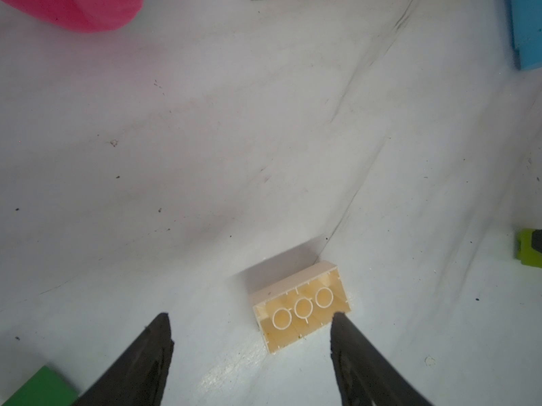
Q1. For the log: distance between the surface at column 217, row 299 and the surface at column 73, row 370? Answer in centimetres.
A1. approx. 9.6 centimetres

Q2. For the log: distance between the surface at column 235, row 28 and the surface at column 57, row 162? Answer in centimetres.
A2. approx. 15.1 centimetres

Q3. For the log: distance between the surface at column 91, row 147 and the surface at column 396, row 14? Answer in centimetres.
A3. approx. 26.3 centimetres

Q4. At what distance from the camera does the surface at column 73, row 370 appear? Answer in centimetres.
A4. approx. 13.5 centimetres

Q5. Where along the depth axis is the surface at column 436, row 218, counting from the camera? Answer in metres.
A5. approx. 0.207 metres

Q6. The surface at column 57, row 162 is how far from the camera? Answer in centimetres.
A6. approx. 13.4 centimetres

